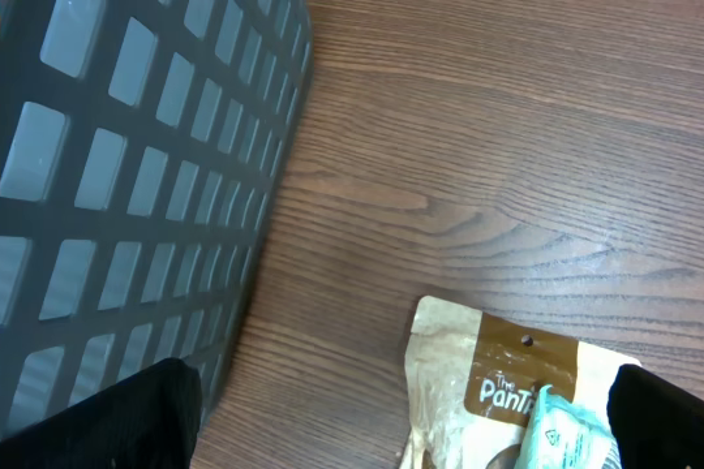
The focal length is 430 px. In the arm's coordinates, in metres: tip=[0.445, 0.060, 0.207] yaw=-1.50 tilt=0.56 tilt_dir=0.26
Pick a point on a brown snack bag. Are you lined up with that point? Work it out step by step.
Brown snack bag: pixel (483, 360)
Going straight down, the gripper lands at: (430, 312)
Offset right in the picture ≈ 0.034 m
Offset up in the picture ≈ -0.028 m
Picture right, in the arm's axes = (cos(yaw), sin(yaw)) = (cos(-1.50), sin(-1.50)) = (0.071, -0.997)
Picture up, in the arm's axes = (-sin(yaw), cos(yaw)) = (0.997, 0.071)
Move = offset right · picture right + offset up · picture up = 0.034 · (0.071, -0.997) + (-0.028) · (0.997, 0.071) = (-0.026, -0.036) m
New position = tip + move = (0.445, 0.060) + (-0.026, -0.036) = (0.419, 0.024) m
Length of the move = √((-0.026)² + (-0.036)²) = 0.044 m
Lined up (within 0.02 m)? 0.044 ≥ 0.02, so no
